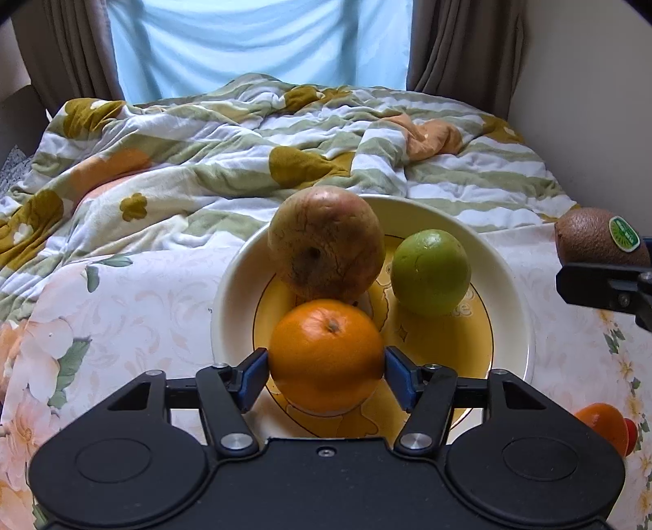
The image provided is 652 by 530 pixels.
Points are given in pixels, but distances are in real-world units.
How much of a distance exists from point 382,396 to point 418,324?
0.181 feet

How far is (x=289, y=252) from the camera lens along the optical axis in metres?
0.169

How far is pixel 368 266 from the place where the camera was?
16.5cm

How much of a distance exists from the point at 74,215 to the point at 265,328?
0.698 meters

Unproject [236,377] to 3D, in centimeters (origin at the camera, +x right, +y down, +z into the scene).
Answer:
(-3.3, 3.3, 10.3)

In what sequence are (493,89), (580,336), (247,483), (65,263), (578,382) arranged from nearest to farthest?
(247,483), (578,382), (580,336), (65,263), (493,89)

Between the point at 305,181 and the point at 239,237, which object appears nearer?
the point at 239,237

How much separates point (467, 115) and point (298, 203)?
3.017ft

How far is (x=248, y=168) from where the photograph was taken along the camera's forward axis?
552 mm

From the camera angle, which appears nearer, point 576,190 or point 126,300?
point 126,300

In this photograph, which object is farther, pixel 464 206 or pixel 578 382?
pixel 464 206

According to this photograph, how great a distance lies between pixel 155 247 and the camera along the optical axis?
19.26 inches

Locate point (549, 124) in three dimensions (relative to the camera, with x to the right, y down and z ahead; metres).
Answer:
(0.769, -0.554, 0.731)

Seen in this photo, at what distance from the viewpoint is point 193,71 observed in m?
0.992

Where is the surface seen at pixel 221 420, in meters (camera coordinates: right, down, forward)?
(-0.027, 0.035, 0.069)

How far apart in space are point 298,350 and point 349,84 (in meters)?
1.362

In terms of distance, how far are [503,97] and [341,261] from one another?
4.226ft

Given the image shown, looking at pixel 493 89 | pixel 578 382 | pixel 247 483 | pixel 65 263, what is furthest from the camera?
pixel 493 89

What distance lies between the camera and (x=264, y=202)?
55.3cm

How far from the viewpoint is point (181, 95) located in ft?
3.514

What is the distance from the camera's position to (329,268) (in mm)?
163

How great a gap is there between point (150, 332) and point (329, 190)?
158 millimetres

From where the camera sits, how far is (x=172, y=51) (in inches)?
35.34
